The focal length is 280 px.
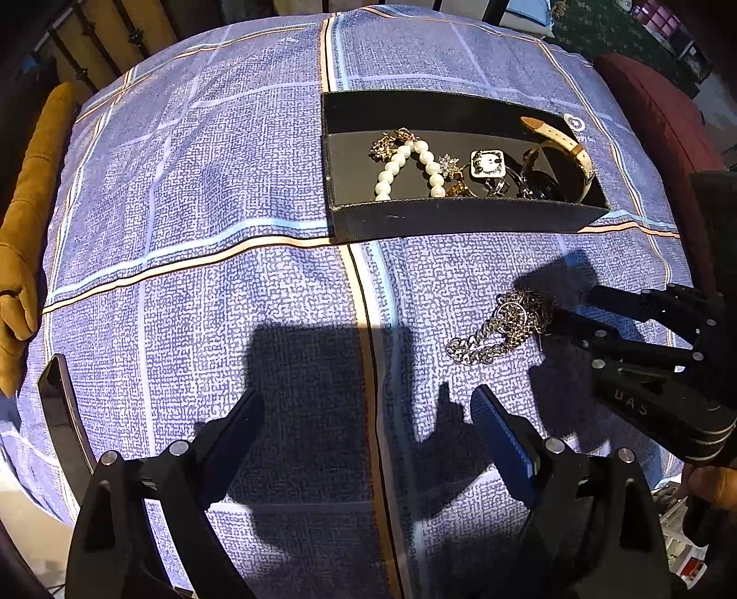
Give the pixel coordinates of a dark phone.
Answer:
[60,415]

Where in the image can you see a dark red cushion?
(659, 120)

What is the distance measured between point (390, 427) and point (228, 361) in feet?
0.325

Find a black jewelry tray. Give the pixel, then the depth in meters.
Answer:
(461, 217), 0.151 meters

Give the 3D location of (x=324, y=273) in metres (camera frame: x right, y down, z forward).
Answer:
(-0.026, -0.022, 0.164)

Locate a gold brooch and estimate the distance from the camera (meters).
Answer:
(383, 148), 0.177 meters

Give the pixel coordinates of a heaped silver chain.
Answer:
[502, 327]

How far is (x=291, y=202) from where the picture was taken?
173 mm

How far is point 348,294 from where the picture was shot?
16.2 centimetres

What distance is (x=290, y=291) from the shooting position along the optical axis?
0.513 feet

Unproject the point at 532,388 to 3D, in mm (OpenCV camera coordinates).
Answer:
(104, 50, 152)

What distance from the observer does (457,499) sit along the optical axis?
13.2cm

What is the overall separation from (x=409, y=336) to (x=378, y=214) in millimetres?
69

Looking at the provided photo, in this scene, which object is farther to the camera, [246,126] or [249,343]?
[246,126]

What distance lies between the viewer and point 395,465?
0.136 m

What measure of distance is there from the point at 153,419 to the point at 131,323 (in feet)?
0.220

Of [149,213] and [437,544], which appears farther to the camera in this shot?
[149,213]

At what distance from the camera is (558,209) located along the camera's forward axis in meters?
0.145

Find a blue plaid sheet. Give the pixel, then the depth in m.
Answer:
(221, 194), 0.165 m

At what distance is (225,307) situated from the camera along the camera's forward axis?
0.503ft

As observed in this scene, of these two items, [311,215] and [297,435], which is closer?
[297,435]

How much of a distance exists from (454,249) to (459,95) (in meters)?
0.114

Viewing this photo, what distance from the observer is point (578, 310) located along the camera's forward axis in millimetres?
167
